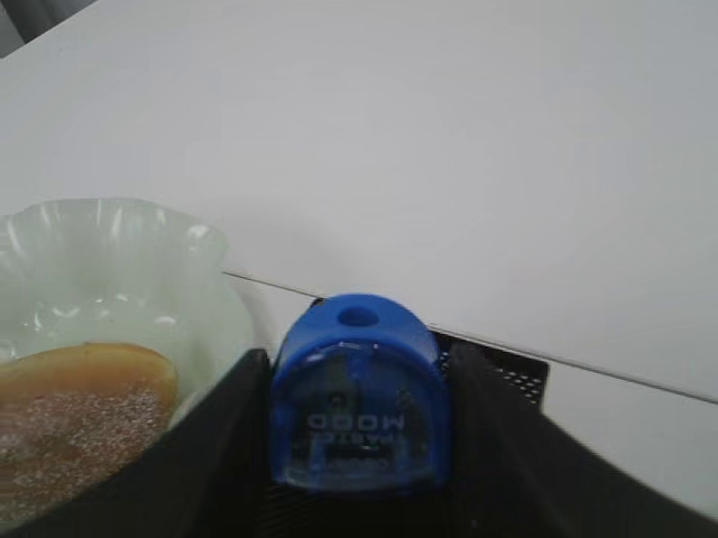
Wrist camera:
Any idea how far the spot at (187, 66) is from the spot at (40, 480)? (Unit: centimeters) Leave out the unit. 45.2
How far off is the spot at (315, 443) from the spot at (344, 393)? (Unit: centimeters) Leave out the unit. 1.2
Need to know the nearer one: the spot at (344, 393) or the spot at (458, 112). spot at (344, 393)
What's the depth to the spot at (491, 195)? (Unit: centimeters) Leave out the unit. 35.9
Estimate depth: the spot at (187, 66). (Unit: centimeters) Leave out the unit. 56.9
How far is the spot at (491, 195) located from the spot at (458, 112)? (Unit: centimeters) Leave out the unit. 10.5
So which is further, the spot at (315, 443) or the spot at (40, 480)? spot at (40, 480)
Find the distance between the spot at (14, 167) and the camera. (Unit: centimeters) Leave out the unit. 47.4
